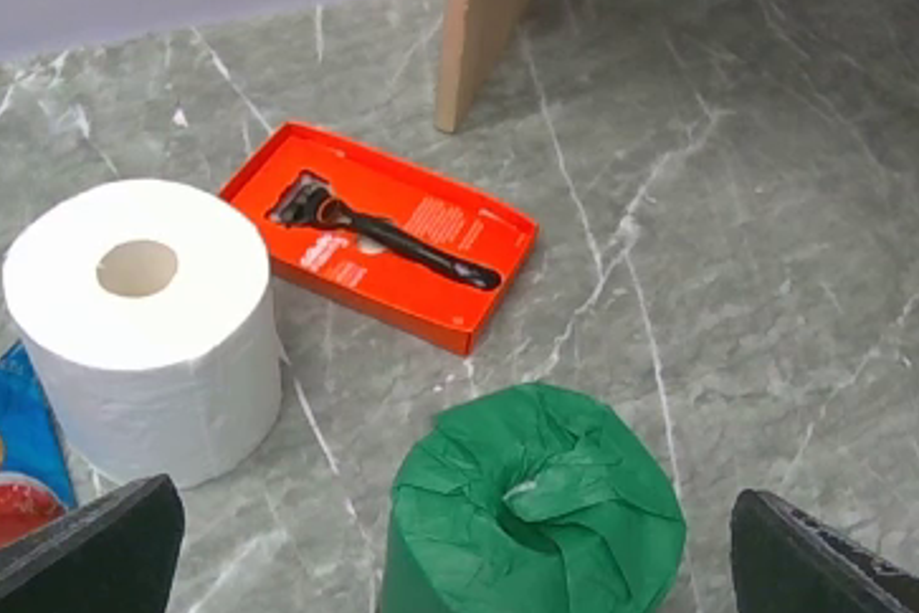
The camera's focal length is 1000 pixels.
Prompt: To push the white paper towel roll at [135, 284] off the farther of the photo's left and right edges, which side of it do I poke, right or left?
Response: left

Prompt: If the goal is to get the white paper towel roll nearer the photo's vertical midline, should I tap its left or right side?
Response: left

